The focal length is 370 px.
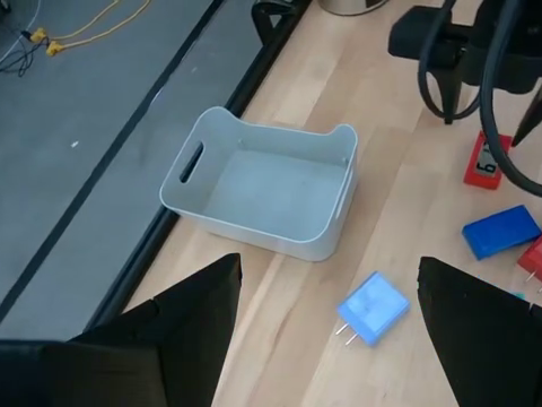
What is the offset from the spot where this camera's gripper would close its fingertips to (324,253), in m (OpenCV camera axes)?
(0.040, 0.033, 0.273)

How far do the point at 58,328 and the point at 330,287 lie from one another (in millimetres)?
1490

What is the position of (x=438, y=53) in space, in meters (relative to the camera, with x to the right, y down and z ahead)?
(0.139, -0.124, 0.294)

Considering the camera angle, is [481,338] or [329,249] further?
[329,249]

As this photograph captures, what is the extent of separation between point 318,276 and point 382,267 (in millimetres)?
68

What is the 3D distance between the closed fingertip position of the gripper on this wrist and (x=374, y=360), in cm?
27.8

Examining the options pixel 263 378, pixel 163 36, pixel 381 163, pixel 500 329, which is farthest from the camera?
pixel 163 36

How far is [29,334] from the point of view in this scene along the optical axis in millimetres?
1522

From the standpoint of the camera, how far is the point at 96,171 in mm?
1841

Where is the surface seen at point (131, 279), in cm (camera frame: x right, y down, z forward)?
(-16.8, 9.2, 45.1)

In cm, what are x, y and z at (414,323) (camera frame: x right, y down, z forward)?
(14.0, 11.6, 34.3)

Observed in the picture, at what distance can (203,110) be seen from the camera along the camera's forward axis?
183.3 centimetres

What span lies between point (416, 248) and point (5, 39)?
3437mm

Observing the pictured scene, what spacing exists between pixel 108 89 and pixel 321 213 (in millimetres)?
2084

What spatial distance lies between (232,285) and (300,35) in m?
0.569

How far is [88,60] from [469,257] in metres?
2.571

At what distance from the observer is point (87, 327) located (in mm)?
437

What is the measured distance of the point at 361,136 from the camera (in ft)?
1.509

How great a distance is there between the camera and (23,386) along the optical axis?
38 mm

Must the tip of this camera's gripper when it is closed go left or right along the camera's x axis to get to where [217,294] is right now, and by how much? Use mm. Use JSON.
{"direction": "left", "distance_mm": 29}

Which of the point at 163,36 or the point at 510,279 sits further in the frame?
the point at 163,36

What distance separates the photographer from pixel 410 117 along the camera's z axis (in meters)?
0.451

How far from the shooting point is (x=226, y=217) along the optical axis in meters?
0.464

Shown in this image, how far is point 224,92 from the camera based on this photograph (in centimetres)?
185.0

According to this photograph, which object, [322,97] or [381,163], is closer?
[381,163]

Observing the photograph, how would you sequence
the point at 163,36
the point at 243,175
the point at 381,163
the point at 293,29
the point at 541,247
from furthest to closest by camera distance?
the point at 163,36 → the point at 293,29 → the point at 243,175 → the point at 381,163 → the point at 541,247

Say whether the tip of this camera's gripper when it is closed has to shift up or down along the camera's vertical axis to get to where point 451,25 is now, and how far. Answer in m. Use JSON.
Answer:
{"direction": "up", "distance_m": 0.167}
